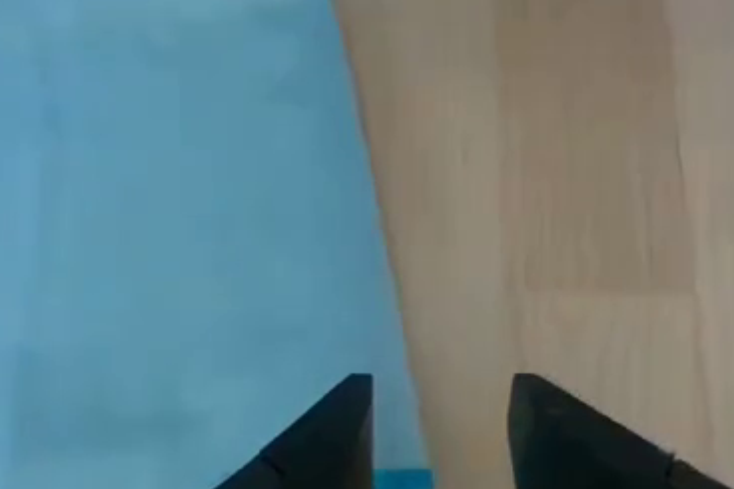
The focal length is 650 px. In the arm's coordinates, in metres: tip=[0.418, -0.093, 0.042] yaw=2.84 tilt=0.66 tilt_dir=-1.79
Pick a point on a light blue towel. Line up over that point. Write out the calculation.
Light blue towel: pixel (62, 284)
Spot straight below the gripper: (433, 430)
Error right in the image ~ -0.093 m
Error up in the image ~ 0.038 m
Image right, in the arm's axes = (cos(yaw), sin(yaw)) = (cos(2.84), sin(2.84)) = (-0.955, 0.297)
Image up, in the arm's axes = (-sin(yaw), cos(yaw)) = (-0.297, -0.955)
Move = error right * image right + error up * image up = -0.093 * (-0.955, 0.297) + 0.038 * (-0.297, -0.955) = (0.078, -0.064) m
Goal = tip + move = (0.418, -0.093) + (0.078, -0.064) = (0.496, -0.157) m
Distance to move = sqrt(0.078**2 + (-0.064)**2) = 0.101 m
Already lined up (within 0.02 m)? 0.101 >= 0.02, so no
